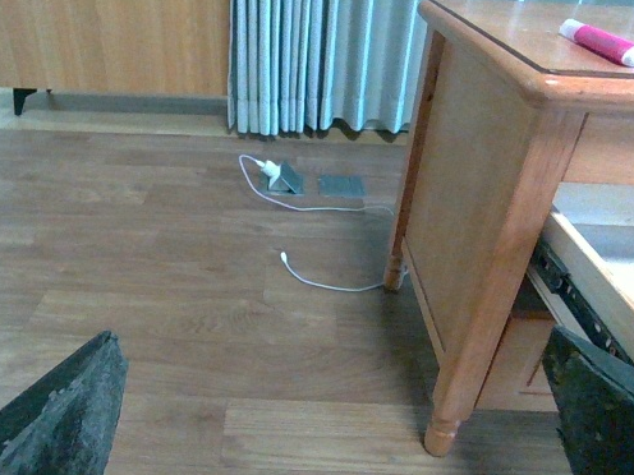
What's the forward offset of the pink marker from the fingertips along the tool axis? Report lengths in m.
0.360

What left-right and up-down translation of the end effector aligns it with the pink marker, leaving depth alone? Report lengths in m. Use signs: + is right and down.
(0.269, -0.004)

